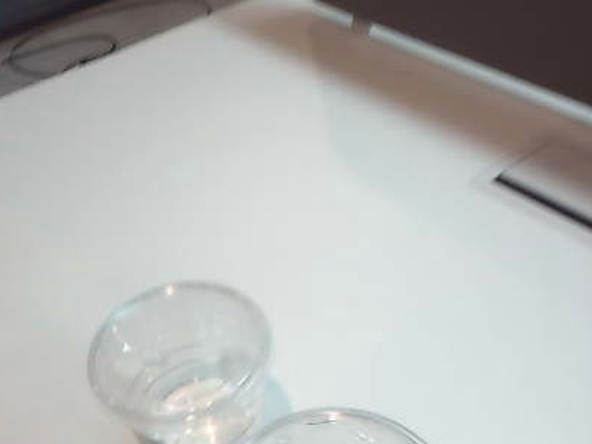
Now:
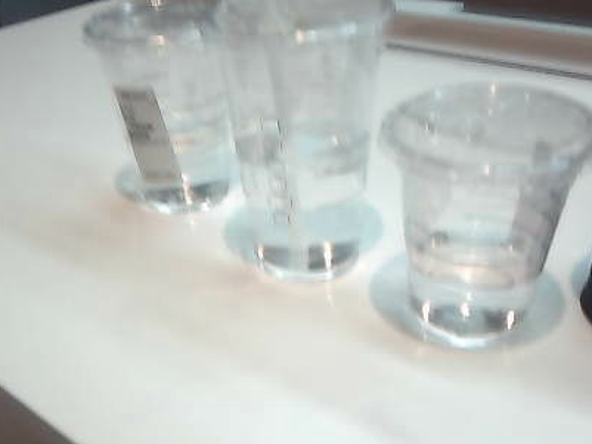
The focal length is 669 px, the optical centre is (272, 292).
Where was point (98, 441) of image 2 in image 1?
out of view
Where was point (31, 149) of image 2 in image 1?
[70, 339]
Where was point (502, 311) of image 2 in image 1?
out of view
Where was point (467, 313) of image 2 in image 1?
out of view
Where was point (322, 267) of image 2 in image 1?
out of view
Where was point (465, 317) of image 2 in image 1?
out of view
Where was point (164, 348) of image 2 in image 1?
out of view
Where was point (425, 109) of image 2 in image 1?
out of view
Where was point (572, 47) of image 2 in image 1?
out of view
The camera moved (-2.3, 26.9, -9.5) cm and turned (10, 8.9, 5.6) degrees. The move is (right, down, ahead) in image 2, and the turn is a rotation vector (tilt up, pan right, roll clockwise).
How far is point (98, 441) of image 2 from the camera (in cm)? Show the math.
In image 1: out of view, so can't triangulate
Estimated depth ≈ 30.0 cm
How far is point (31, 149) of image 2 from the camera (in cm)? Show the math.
In image 1: (70, 339)
Lens distortion: small
With the camera's turn undone = (70, 339) rotated by (-10, -8.9, -5.6) degrees = (-47, 493)
Disparity in y = 493 - 149 = 344 px
Pixels from centre = 493 - 292 = 201 px
Depth = (focal length · move down - pixels from centre · move ahead) / disparity = (669 · 26.9 - 201 · (-9.5)) / 344 = (17996.1 - (-1909.5)) / 344 = 19905.6 / 344 = 57.9 cm
